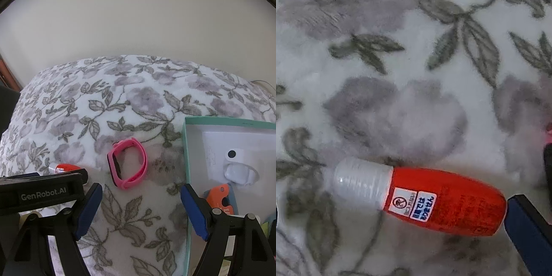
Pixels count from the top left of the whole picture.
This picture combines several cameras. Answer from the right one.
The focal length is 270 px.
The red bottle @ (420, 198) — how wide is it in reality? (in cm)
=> 2.4
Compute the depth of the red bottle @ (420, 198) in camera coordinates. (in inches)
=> 4.1
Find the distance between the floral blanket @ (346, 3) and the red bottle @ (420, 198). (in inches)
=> 4.2
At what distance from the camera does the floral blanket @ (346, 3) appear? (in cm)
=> 13.5
